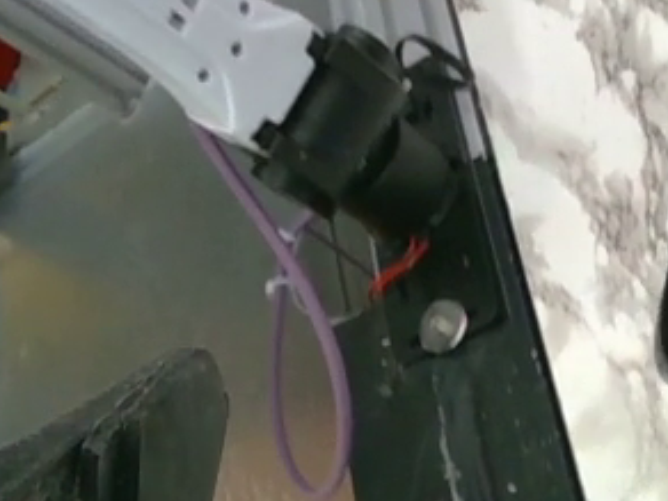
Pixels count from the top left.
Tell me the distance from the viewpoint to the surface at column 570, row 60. Around 560 millimeters.
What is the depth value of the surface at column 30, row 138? That's 943 millimeters.
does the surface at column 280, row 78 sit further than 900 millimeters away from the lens no
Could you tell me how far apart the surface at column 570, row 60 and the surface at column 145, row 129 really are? 389 millimeters
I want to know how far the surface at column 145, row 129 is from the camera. Roughly 825 millimeters from the viewpoint.
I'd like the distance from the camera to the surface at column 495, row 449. About 493 millimeters from the camera.
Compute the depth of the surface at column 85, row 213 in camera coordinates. 832 millimeters or so.
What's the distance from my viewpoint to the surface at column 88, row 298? I'd say 782 millimeters.
